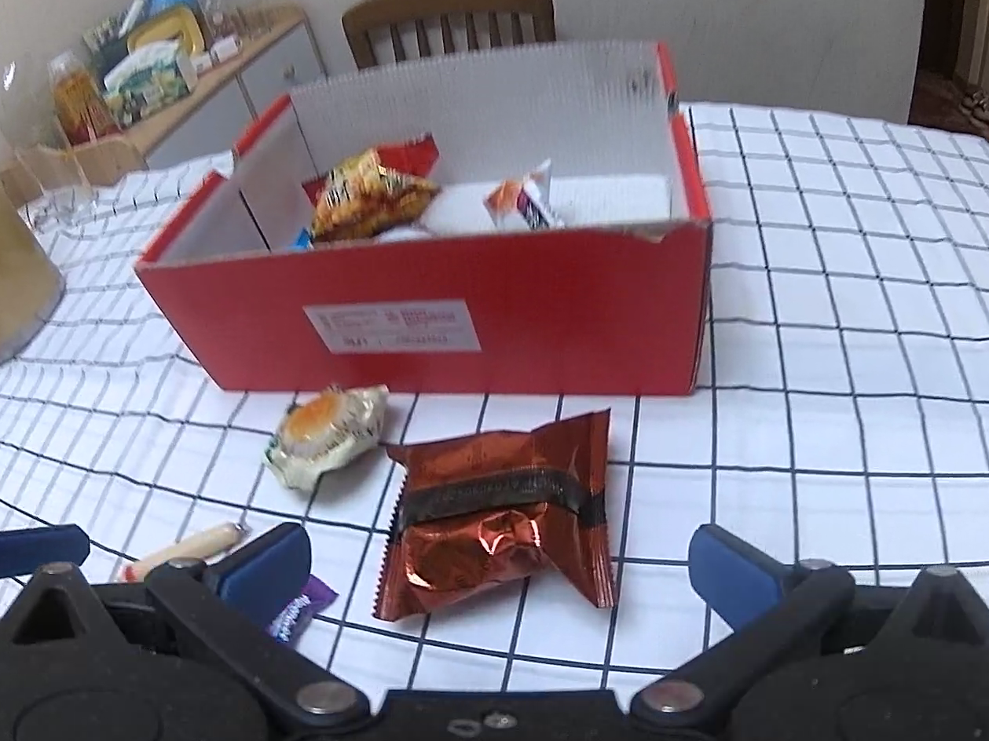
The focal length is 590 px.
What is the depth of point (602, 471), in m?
0.22
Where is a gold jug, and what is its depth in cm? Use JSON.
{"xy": [5, 288], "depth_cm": 40.8}
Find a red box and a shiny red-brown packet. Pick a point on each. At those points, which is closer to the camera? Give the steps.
Red box: pixel (591, 309), depth ≈ 23.5 cm
Shiny red-brown packet: pixel (490, 508), depth ≈ 20.8 cm
Depths: 20.8 < 23.5
Answer: shiny red-brown packet
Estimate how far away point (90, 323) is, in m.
0.43
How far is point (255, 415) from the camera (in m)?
0.32
